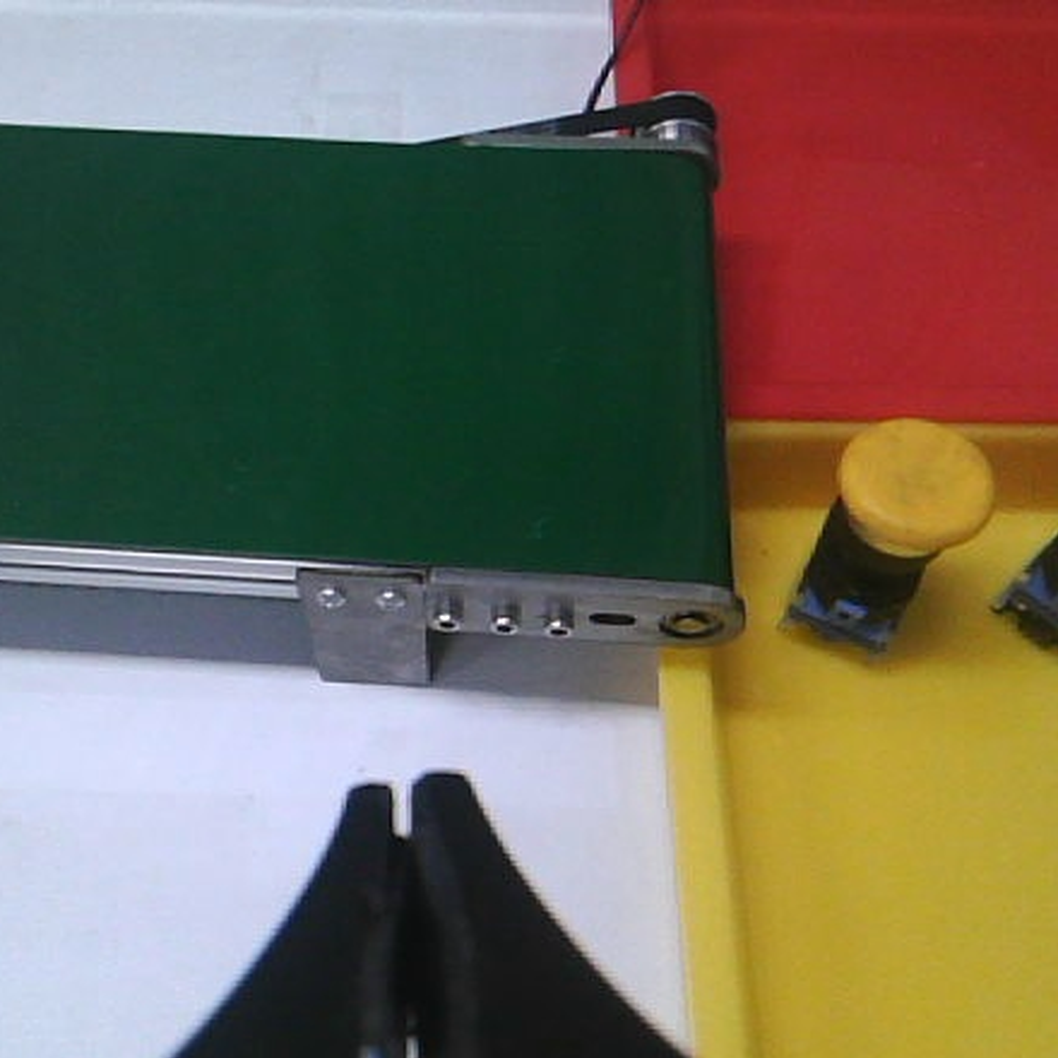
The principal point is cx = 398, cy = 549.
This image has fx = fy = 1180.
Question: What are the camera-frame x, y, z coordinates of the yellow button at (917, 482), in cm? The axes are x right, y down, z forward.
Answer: (13.1, -1.7, 30.0)

